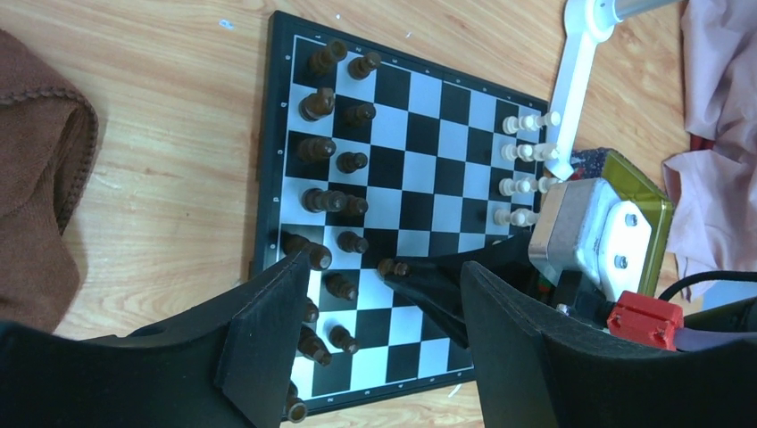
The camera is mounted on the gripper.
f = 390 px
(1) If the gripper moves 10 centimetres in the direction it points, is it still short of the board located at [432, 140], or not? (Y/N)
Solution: Y
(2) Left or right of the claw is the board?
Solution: right
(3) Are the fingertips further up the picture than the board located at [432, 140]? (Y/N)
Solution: N
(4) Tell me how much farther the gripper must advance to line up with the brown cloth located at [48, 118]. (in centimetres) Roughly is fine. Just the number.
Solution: 7
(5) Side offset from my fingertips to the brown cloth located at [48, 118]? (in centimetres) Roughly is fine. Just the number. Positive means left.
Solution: 16
